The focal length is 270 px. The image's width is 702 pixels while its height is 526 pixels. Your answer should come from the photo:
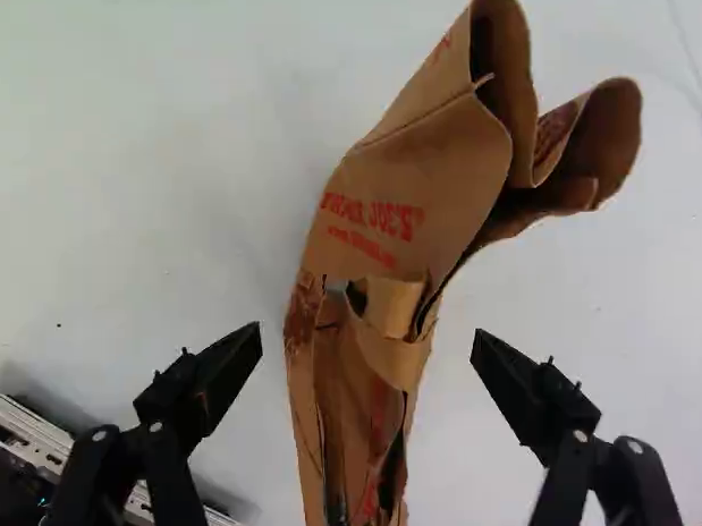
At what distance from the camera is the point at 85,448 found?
97 mm

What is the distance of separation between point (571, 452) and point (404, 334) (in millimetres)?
74

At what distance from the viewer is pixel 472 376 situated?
52.6 centimetres

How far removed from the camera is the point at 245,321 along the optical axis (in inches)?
18.47

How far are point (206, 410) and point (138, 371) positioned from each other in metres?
0.45

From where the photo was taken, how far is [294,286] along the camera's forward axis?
1.434ft

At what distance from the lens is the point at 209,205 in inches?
16.85

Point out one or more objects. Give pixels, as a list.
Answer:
- bag [378,220]

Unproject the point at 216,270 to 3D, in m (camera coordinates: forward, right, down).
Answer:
(0.448, -0.215, 0.013)

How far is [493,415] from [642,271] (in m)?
0.42

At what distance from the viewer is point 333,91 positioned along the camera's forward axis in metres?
0.41

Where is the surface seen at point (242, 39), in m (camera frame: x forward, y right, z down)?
(0.390, -0.148, -0.305)

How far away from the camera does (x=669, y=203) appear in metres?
0.49

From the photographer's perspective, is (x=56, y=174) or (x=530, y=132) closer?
(x=530, y=132)

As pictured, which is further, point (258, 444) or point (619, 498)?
point (258, 444)

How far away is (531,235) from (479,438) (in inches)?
17.38

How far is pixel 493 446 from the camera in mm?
562
